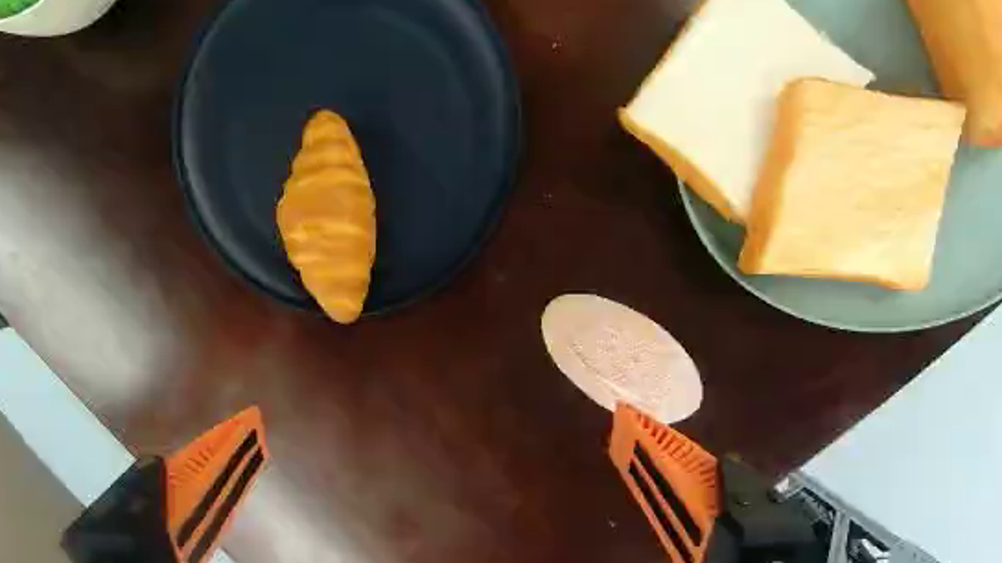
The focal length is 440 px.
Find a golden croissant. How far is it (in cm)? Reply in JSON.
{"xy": [325, 221], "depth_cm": 28.6}
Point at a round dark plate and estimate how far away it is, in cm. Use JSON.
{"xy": [439, 35], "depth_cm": 30.5}
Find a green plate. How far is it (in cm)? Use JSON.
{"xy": [715, 247], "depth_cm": 28.6}
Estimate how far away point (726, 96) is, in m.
0.254
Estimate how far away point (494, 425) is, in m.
0.341
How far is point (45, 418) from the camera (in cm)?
125.9
